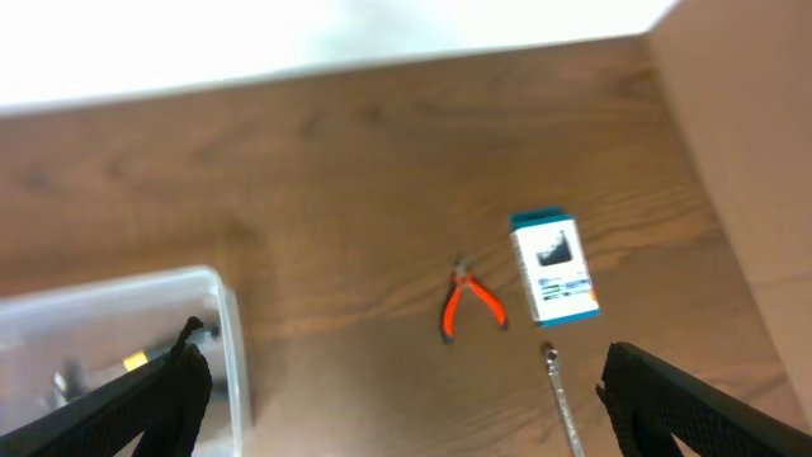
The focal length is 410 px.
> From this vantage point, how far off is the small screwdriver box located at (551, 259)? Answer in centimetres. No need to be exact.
52 cm
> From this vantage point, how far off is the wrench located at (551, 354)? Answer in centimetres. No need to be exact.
50 cm
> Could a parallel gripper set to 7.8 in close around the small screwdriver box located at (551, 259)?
yes
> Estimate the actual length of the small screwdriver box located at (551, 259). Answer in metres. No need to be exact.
0.15 m
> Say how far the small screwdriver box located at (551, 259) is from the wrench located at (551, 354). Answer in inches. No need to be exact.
5 in
